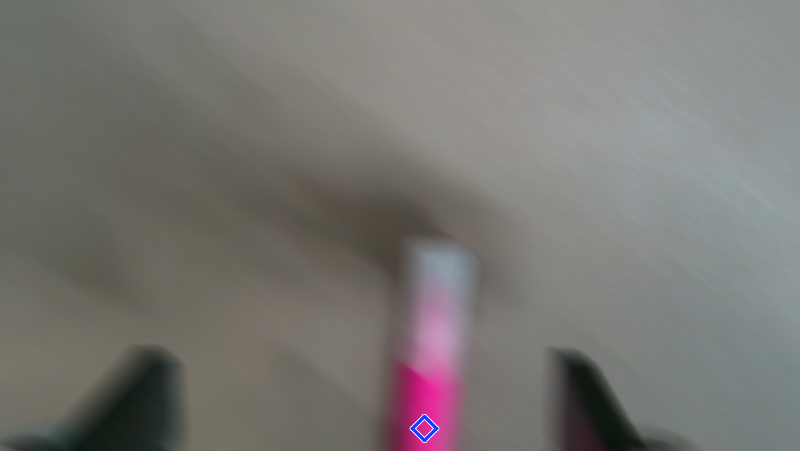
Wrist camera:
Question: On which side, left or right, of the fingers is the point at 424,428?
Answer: Right.

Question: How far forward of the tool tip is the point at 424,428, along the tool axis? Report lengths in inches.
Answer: 0.9 inches.

